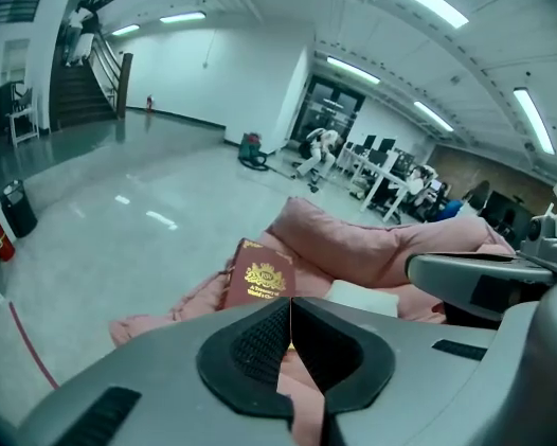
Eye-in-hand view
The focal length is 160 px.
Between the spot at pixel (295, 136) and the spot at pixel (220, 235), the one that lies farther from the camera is the spot at pixel (295, 136).
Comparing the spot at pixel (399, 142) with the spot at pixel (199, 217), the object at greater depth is the spot at pixel (399, 142).
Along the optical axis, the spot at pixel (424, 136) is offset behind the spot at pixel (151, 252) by 2.59 meters.
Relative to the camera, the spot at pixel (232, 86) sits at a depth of 2.47 meters.
